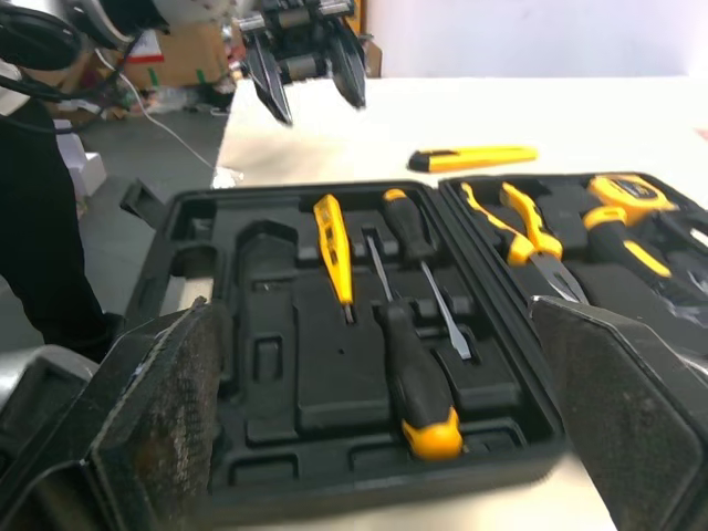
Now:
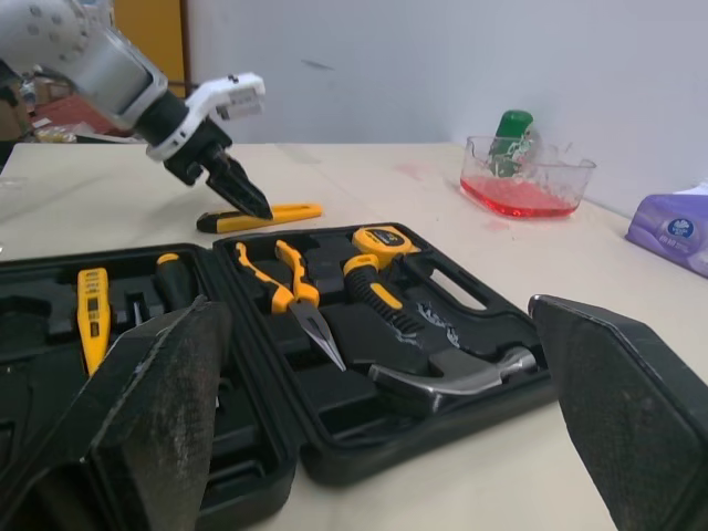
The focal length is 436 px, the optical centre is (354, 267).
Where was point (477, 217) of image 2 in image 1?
out of view
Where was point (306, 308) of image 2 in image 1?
[551, 262]
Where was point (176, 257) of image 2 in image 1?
[402, 193]
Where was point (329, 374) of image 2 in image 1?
hidden
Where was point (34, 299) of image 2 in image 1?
[282, 224]
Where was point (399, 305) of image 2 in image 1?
[666, 272]
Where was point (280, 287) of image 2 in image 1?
[518, 235]
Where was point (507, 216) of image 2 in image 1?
out of view
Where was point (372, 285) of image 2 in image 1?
[626, 244]
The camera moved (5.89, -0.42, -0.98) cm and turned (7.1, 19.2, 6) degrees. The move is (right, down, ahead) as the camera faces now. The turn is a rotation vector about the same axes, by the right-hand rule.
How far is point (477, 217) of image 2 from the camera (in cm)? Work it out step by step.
Same point in image 1: out of view, so can't triangulate
Estimated depth ≈ 56.2 cm
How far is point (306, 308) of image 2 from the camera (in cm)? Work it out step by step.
Same point in image 1: (551, 262)
Lens distortion: small
With the camera's turn undone = (551, 262) rotated by (-7.1, -19.2, -6) degrees = (395, 303)
Parallax in x = 395 - 306 = 89 px
Pixels from centre = 395 - 354 = 41 px
Depth = (focal length * move right - pixels from centre * move ahead) / parallax = (436 * 5.89 - 41 * (-0.98)) / 89 = (2568.04 - (-40.18)) / 89 = 2608.22 / 89 = 29.3 cm
